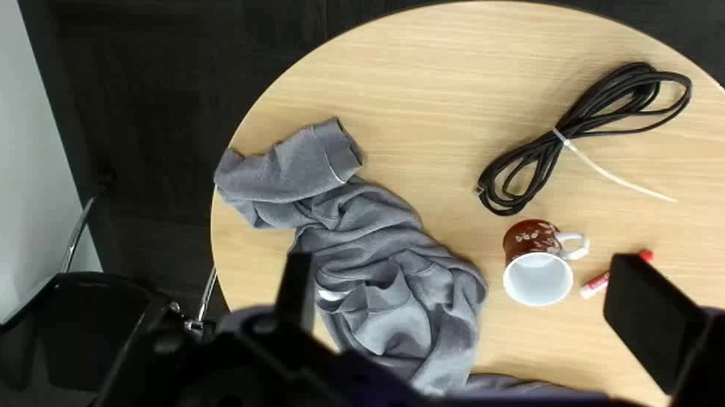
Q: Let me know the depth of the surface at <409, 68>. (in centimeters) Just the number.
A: 74.9
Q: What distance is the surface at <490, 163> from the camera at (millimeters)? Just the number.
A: 759
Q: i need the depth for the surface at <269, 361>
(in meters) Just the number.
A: 0.103
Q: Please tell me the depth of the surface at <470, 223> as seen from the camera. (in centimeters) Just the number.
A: 84.9
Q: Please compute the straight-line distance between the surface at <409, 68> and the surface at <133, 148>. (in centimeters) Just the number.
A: 126.9
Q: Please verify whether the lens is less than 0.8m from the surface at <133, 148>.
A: No
